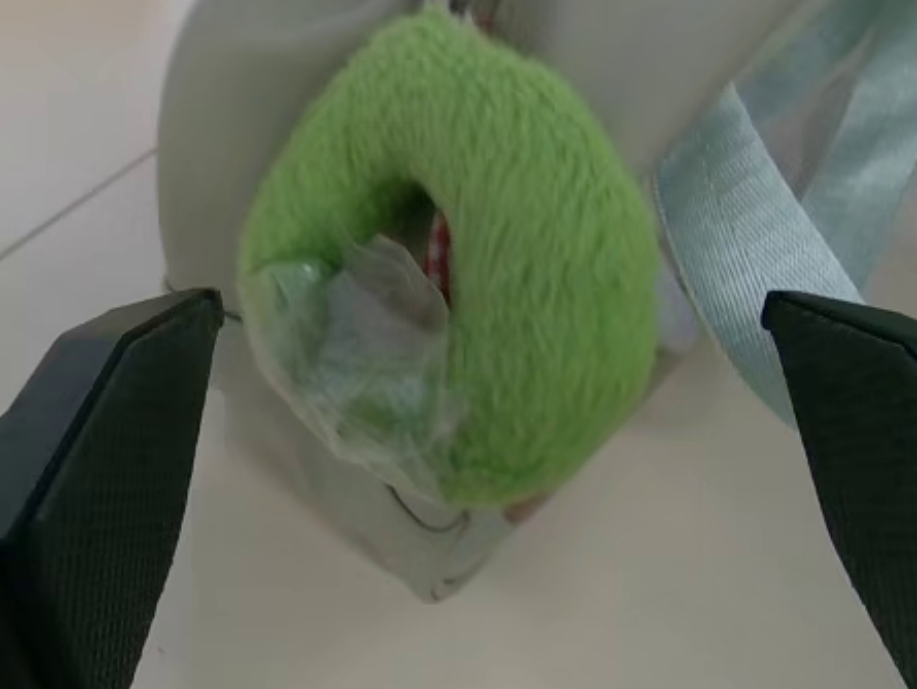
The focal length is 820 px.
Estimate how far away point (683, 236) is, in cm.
12.2
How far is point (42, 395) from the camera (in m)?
0.07
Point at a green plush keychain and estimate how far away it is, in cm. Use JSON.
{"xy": [437, 114], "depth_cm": 9.3}
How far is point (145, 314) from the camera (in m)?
0.09
